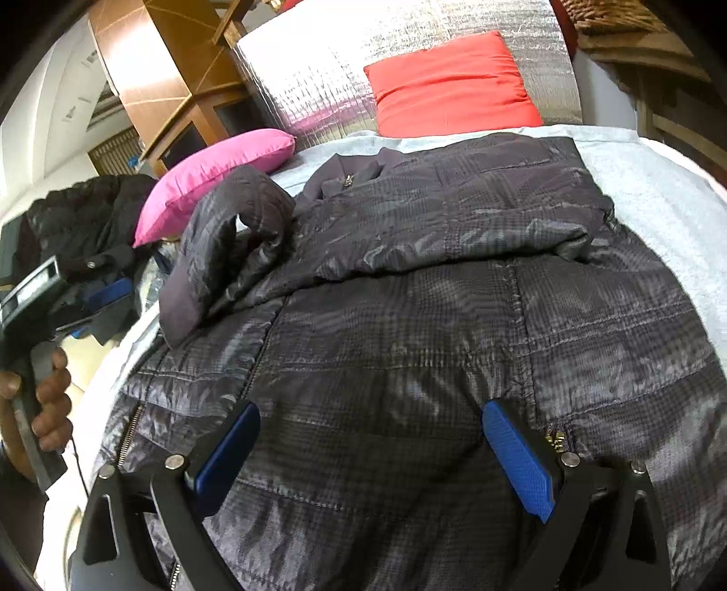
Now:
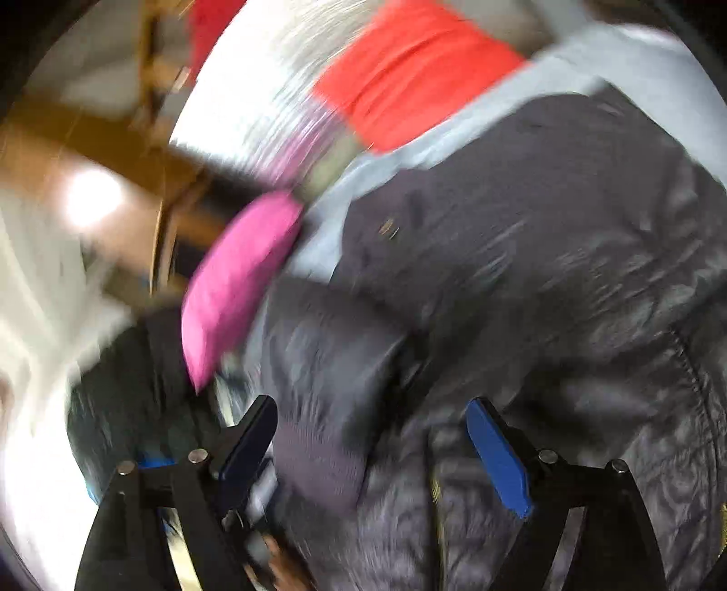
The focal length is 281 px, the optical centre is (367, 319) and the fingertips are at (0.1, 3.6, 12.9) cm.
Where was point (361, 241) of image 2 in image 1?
[324, 182]
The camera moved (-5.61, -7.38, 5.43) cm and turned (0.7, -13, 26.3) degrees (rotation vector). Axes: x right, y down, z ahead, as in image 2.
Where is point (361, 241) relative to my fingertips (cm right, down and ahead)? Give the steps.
Same point in image 1: (324, 182)
Lens distortion: too large to triangulate
Depth ≈ 34.9 cm
Right of the camera ≈ -0.7 cm
Down from the camera ≈ -10.0 cm
From the fingertips = (right, down, depth) - fingertips = (-0.7, -10.0, 34.9) - (0.1, 3.6, 12.9) = (-0.8, -13.6, 22.0) cm
If I closed now, would that point be between the fingertips? no
